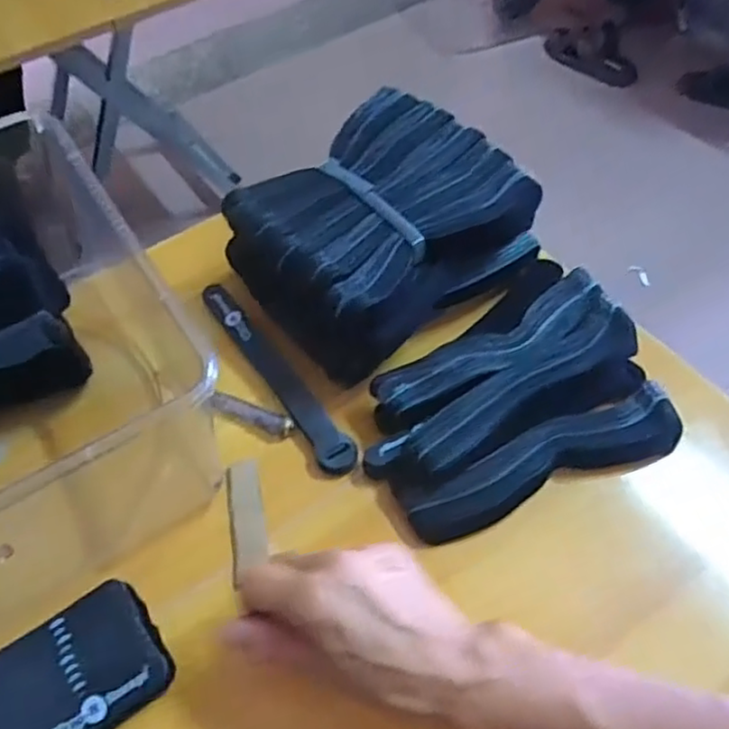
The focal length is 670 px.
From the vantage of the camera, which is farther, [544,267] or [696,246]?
[696,246]

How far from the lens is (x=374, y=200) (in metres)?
0.491

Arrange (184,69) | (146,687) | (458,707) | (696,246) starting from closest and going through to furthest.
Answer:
(458,707) → (146,687) → (696,246) → (184,69)

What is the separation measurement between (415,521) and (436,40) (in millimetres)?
1713

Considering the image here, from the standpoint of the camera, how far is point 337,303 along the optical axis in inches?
17.05

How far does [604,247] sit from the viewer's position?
70.45 inches

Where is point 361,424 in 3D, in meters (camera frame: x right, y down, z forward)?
(-0.002, 0.043, 0.481)

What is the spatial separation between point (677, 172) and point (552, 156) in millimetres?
298

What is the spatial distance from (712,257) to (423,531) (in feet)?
4.873

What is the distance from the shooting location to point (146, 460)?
46.4 cm

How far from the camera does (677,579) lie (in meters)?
0.464

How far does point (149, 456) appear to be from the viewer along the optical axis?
1.529 feet

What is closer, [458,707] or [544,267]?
[458,707]

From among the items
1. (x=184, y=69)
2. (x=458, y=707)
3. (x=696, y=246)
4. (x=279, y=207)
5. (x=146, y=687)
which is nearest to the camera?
(x=458, y=707)

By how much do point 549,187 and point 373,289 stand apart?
1480 millimetres

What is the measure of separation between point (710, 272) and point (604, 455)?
1.405 m

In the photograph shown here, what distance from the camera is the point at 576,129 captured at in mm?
1681

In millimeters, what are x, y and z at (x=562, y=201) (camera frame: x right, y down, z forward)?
(536, -441, 1806)

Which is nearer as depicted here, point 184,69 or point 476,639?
point 476,639

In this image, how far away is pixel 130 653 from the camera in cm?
37.0

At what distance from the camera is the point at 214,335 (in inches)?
20.70

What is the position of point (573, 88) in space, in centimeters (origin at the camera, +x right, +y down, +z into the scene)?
(49.9, -65.9, 159.4)

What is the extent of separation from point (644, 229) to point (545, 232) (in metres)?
0.257
